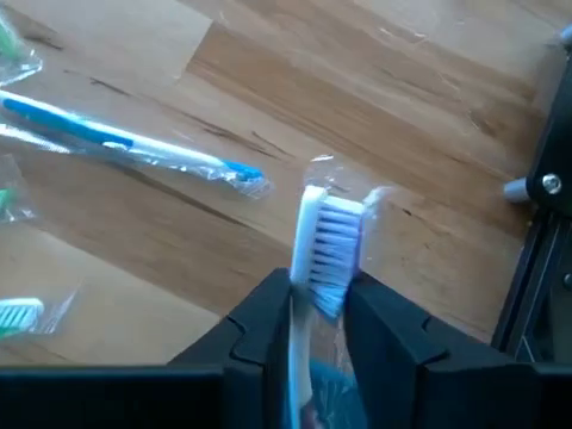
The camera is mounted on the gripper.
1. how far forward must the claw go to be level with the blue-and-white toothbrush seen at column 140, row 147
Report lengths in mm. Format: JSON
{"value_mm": 86}
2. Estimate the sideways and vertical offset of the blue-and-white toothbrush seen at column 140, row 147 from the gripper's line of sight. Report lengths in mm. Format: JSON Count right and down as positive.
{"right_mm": -80, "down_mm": -21}
